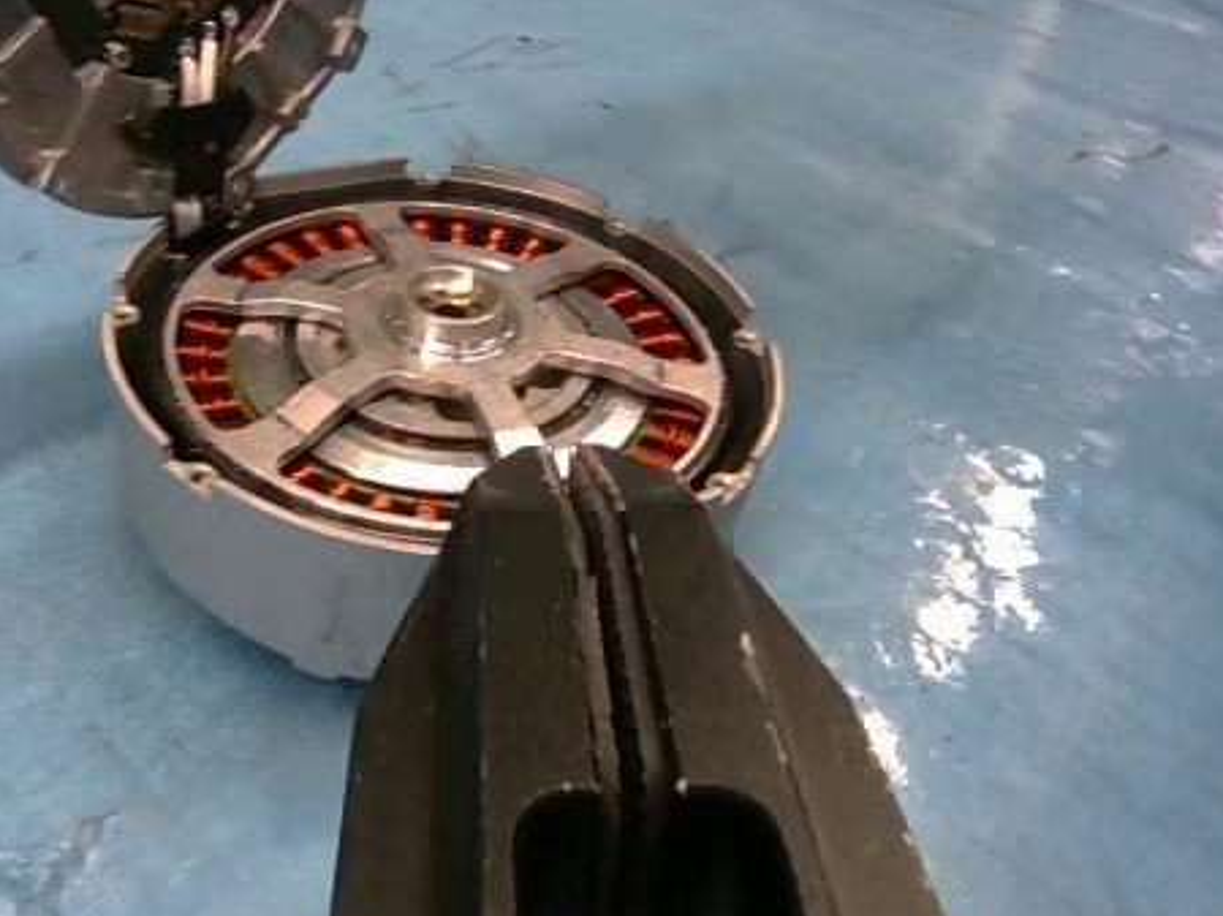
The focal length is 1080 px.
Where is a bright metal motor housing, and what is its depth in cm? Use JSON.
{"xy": [324, 360], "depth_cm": 14.2}
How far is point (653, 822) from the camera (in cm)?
6.2
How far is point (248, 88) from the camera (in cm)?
17.2
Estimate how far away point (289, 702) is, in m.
0.138
